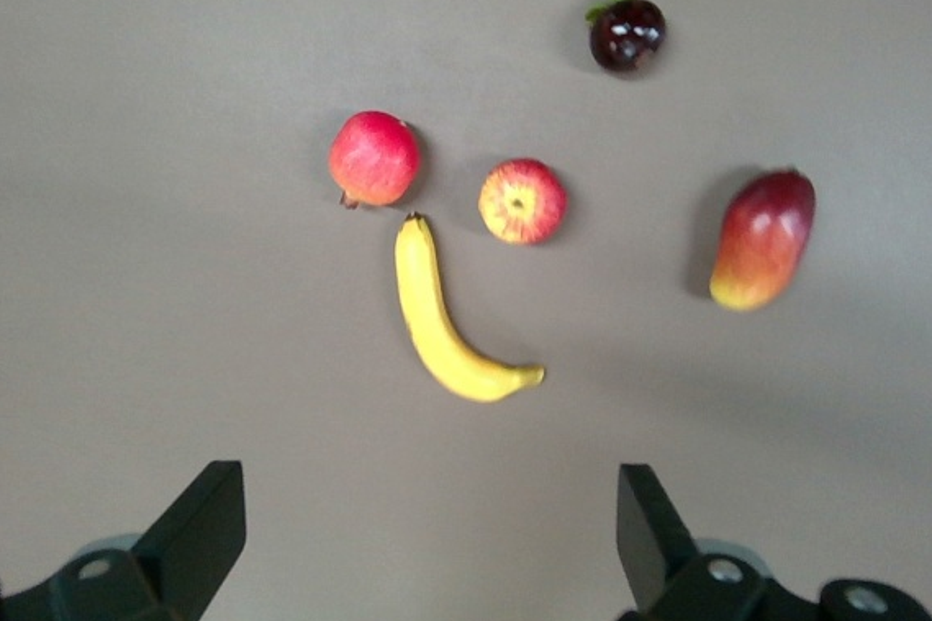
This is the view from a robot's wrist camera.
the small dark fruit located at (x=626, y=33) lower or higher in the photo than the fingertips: Higher.
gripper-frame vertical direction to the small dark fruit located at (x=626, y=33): Up.
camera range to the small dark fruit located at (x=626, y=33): 0.500 m.
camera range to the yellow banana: 0.572 m.
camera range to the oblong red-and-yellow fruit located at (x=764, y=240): 0.503 m.
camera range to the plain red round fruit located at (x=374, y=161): 0.522 m.
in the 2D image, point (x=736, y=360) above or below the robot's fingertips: Above.
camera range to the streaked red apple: 0.515 m.
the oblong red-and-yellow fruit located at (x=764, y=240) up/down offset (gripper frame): 0.046 m up.
